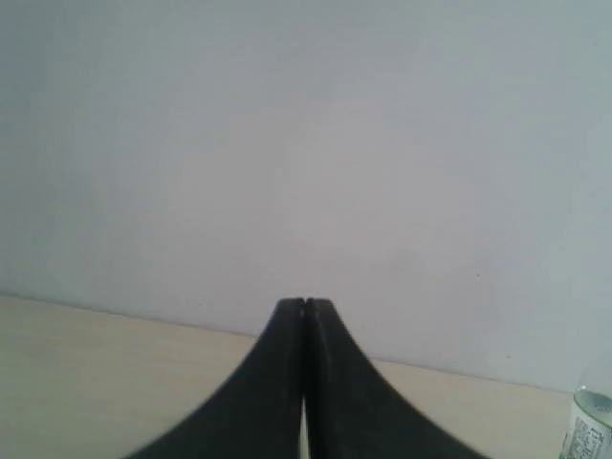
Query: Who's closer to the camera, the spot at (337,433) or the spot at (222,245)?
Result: the spot at (337,433)
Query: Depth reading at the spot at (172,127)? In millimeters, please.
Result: 630 millimeters
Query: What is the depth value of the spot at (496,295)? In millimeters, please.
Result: 710 millimeters
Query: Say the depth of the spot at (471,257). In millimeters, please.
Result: 691 millimeters
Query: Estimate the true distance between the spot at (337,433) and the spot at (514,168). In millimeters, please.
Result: 659 millimeters
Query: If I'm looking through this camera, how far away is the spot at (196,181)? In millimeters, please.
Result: 652 millimeters
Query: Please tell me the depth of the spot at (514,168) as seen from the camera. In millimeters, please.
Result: 652 millimeters
